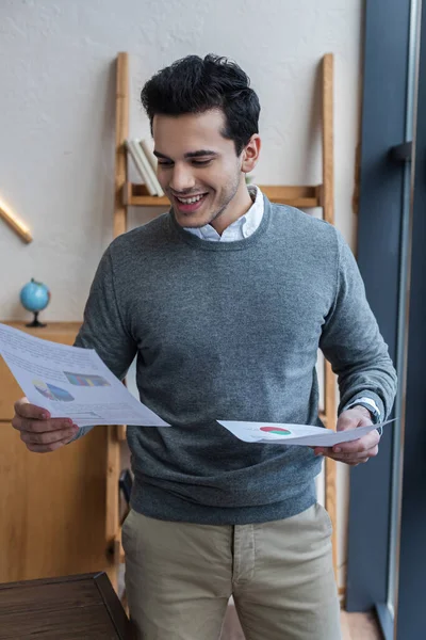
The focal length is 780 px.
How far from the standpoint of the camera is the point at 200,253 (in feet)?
5.07

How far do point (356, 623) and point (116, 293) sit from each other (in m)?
1.86

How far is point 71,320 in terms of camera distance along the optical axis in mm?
2811

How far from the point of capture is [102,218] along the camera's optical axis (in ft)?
9.08

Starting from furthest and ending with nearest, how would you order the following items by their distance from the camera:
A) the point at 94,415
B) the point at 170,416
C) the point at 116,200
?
the point at 116,200, the point at 170,416, the point at 94,415

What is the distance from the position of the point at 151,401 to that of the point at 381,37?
1.71 meters

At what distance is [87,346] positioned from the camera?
61.6 inches

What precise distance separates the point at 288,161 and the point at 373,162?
295 mm

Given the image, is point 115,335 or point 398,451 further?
point 398,451

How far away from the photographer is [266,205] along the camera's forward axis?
1599 millimetres

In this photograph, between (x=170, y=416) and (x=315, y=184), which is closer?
(x=170, y=416)

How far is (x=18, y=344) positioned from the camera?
1203 mm

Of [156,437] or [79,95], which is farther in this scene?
[79,95]

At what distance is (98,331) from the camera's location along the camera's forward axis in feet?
5.11

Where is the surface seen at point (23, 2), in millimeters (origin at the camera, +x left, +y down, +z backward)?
(645, -1081, -2654)

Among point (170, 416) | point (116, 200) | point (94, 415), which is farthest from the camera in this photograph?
point (116, 200)

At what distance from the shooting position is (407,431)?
214 centimetres

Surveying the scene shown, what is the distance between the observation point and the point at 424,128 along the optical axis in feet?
6.64

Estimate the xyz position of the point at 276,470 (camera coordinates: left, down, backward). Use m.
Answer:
(-0.12, 0.30, -1.53)

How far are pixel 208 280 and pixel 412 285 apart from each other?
2.61 feet

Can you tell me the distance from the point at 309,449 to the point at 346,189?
4.62 ft

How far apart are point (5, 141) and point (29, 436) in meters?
1.61

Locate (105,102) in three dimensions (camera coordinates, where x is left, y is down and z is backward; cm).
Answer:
(37, -76, -272)
